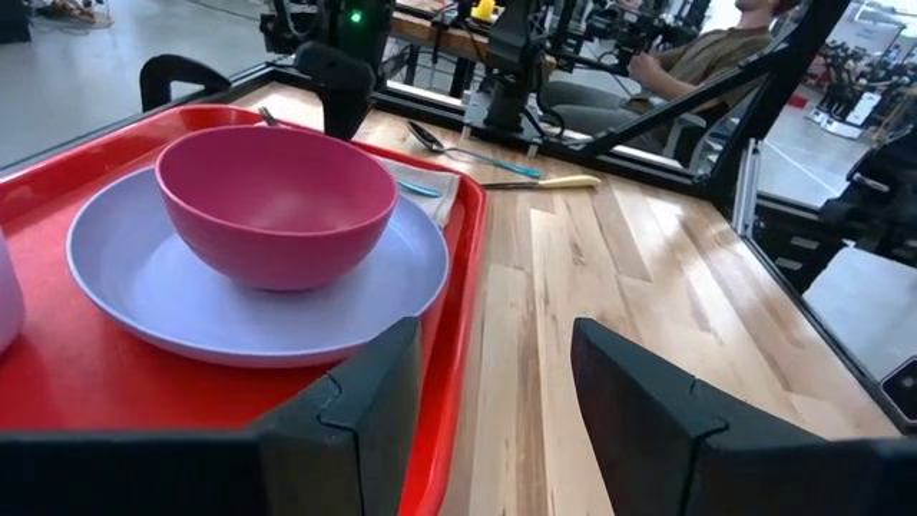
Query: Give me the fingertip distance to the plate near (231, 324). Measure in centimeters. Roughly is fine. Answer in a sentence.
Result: The distance from the fingertips to the plate near (231, 324) is 25 cm.
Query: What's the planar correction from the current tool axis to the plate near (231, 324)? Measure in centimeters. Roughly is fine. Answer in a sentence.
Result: The gripper should go 16 cm to the left and 8 cm down.
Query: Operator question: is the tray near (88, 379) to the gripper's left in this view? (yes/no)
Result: Yes.
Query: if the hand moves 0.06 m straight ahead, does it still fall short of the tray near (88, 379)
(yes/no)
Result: Yes.
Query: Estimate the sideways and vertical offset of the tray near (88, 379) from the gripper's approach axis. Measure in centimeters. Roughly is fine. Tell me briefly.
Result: Go 21 cm to the left and 9 cm down.
